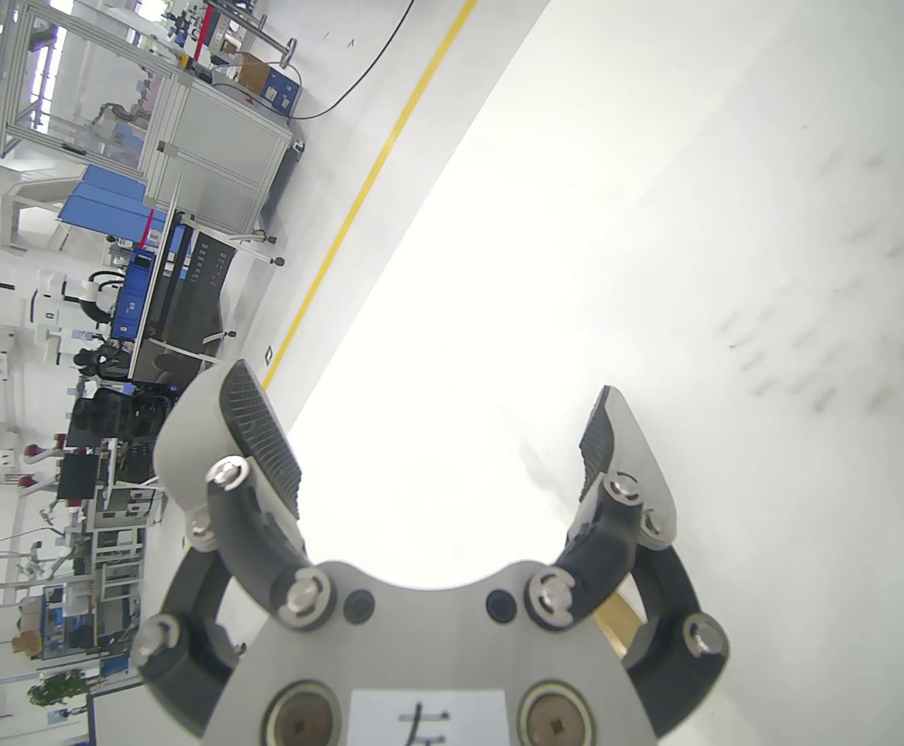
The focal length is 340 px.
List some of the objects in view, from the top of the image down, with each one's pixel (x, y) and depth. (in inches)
- cardboard box: [253, 74]; 107.3 in
- blue box: [282, 92]; 112.6 in
- blue panel: [99, 176]; 207.0 in
- blue panel: [80, 211]; 196.4 in
- blue plastic crate: [132, 296]; 91.9 in
- black office chair: [110, 413]; 140.9 in

